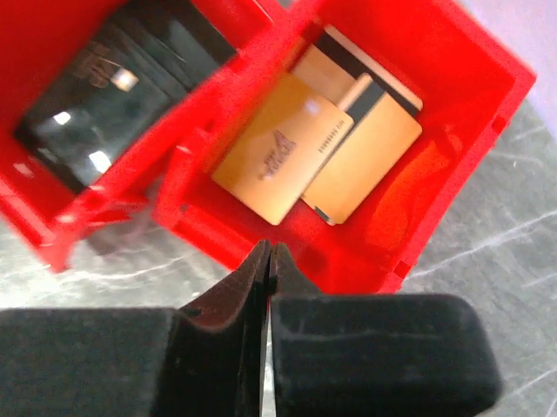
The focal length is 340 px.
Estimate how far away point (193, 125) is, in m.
0.15
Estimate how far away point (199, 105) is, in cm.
15.2
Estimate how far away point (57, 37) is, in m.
0.20
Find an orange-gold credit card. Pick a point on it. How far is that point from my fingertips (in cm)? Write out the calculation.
Where the fingertips would meet: at (277, 244), depth ≈ 14.9 cm
Orange-gold credit card: at (287, 142), depth ≈ 22.0 cm
Forward = object depth - fingertip depth = 22.0 - 14.9 = 7.1 cm
Right of the fingertips ≈ 0.5 cm
Down from the fingertips ≈ -5.7 cm
Distance = √(forward² + right² + down²) = √(7.1² + 0.5² + (-5.7)²) = 9.1 cm
